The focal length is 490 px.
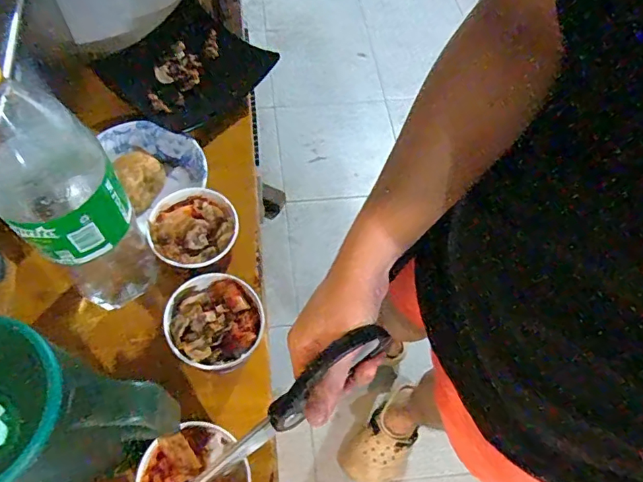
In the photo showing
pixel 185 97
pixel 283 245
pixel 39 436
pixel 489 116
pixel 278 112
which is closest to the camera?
pixel 39 436

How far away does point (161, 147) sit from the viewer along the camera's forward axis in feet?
2.109

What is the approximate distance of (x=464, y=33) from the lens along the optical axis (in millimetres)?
379

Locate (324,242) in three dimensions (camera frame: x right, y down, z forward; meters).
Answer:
(0.007, 0.003, 1.535)

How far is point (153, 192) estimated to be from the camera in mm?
602

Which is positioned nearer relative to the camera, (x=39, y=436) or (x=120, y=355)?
(x=39, y=436)

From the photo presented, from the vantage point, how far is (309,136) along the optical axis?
5.338ft

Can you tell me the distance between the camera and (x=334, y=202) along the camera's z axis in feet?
5.039

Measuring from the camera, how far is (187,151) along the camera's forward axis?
64.0 cm

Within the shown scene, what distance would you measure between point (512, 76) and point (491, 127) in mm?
40

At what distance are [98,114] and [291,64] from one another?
1.515 metres

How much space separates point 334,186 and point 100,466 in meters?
1.225

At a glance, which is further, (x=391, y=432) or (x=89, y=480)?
(x=391, y=432)

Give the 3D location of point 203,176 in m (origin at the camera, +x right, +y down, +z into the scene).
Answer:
(-0.153, -0.084, 0.616)

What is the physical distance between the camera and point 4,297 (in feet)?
1.668

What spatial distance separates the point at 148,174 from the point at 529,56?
0.438 m

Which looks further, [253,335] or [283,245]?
[283,245]

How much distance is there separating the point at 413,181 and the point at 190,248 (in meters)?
0.258

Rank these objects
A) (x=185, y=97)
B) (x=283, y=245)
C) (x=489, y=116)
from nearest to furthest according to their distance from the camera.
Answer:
(x=489, y=116) → (x=185, y=97) → (x=283, y=245)

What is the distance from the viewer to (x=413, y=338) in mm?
1019

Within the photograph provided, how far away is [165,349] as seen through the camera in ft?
1.789

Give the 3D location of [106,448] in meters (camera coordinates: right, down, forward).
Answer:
(-0.215, 0.207, 0.474)

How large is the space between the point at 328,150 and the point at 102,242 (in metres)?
1.295
